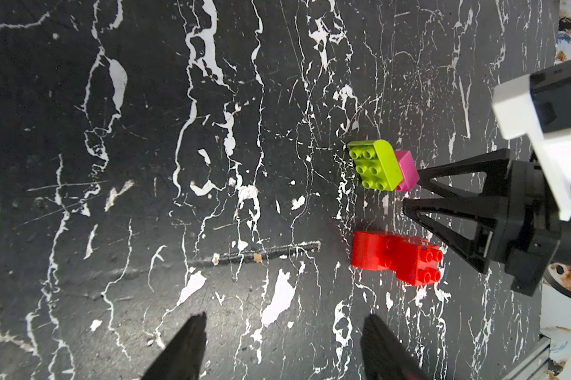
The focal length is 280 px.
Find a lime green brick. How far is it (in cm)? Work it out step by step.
Pixel: (376, 166)
Opposite edges: (367, 140), (385, 190)
Span in pixels = √((385 − 367)² + (190 − 140)²) = 53 px
Real span ≈ 4.5 cm
Distance = focal length × real span ÷ span in pixels = 280 × 4.5 ÷ 53 = 23.8 cm
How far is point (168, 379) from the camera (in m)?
0.07
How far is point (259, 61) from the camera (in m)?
0.21
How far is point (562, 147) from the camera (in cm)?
16.5
